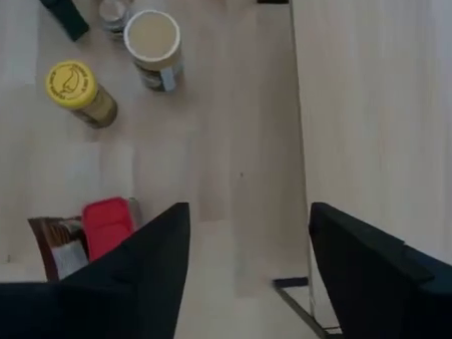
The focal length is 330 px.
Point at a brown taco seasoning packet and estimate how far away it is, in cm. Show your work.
Pixel: (60, 235)
Opposite edges: (40, 250), (85, 236)
Size in pixels = √((85 - 40)² + (250 - 236)²) = 47 px
Physical size ≈ 4.9 cm
Depth = focal length × physical size / size in pixels = 330 × 4.9 / 47 = 34.4 cm
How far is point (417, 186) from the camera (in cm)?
30.5
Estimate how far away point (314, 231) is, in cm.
10.1
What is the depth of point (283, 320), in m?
0.421
